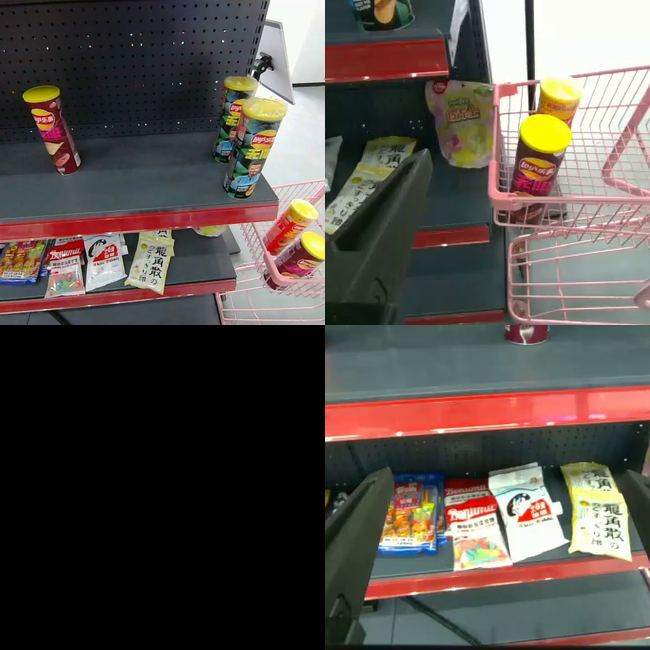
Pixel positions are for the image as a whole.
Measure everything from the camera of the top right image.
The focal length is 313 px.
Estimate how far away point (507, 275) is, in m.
0.976
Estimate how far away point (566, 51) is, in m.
2.310
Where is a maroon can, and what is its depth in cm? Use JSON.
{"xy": [541, 156], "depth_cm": 40.2}
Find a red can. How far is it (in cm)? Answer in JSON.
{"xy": [557, 95], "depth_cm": 47.3}
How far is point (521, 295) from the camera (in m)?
1.028
